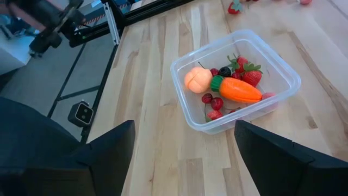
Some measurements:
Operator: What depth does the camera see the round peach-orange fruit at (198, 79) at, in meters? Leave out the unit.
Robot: 0.336
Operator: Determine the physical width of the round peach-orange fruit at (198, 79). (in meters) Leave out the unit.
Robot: 0.051
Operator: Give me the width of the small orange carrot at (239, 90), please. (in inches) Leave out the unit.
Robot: 1.5
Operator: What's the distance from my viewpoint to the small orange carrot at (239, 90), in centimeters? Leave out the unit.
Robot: 29.8
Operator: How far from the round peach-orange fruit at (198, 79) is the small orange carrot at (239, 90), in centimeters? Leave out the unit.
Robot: 7.7
